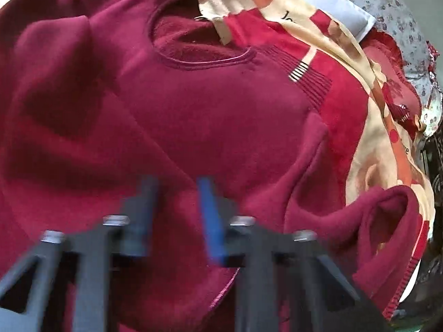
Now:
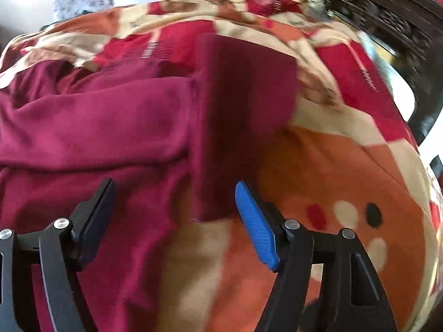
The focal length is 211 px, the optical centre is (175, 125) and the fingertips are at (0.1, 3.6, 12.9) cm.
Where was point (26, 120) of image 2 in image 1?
[78, 39]
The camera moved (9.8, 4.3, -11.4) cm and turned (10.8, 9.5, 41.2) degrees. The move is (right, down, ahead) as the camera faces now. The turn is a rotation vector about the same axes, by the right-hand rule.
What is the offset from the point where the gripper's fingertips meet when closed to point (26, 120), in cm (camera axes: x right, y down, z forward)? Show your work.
Same point in image 1: (78, 39)
Lens distortion: significant, but it mostly cancels in the depth
With the camera's turn undone = (78, 39) rotated by (-10.8, -9.5, -41.2) degrees = (15, 176)
Shift in y = 176 - 120 = 56 px
Pixels from centre = 176 - 125 = 51 px
Depth = (focal length × move down - pixels from centre × move ahead) / shift = (211 × 4.3 - 51 × (-11.4)) / 56 = (907.3 - (-581.4)) / 56 = 1488.7 / 56 = 26.6 cm
Right of the camera ≈ -23.2 cm
Down from the camera ≈ -0.8 cm
From the fingertips = (right, down, depth) - fingertips = (-23.2, -0.8, 26.6) - (0.1, 3.6, 12.9) = (-23.3, -4.4, 13.7) cm
Would the fingertips close on that exact spot? no
